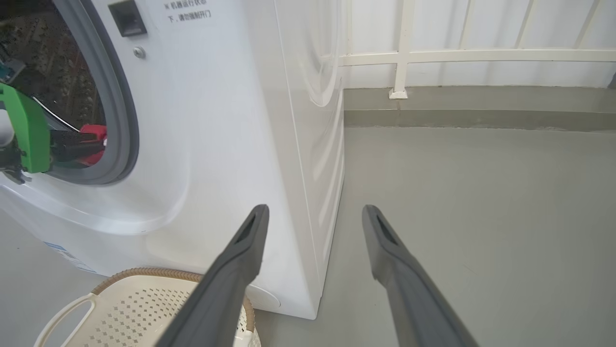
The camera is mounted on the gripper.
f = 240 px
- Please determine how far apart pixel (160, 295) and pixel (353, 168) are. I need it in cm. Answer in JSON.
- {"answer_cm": 62.7}
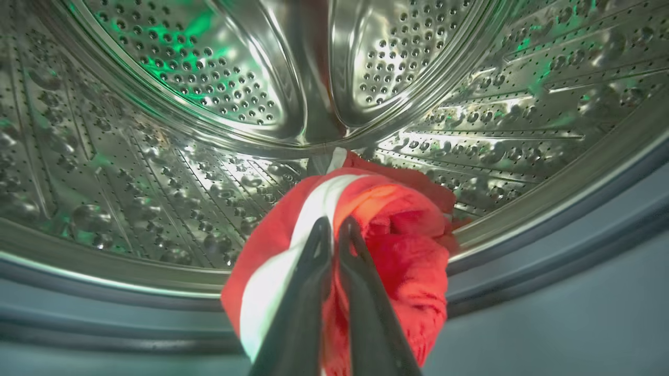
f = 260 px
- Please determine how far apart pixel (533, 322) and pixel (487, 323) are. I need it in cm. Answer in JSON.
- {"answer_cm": 2.0}
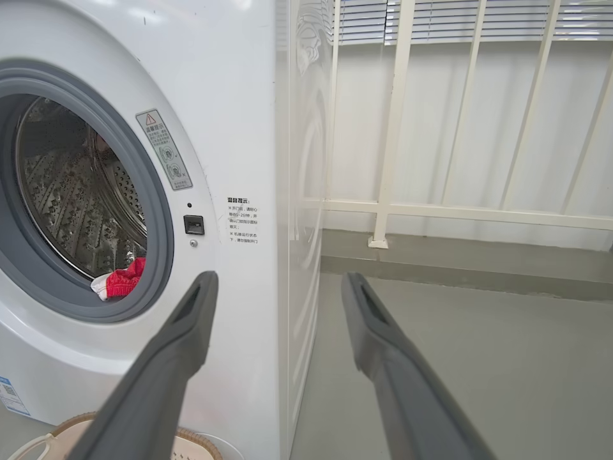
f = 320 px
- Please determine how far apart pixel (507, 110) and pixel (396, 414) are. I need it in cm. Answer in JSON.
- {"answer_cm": 136.4}
